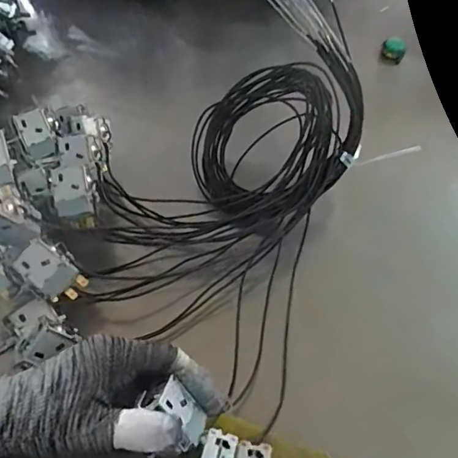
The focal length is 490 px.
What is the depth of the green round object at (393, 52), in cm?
63.4
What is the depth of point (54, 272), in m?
0.390
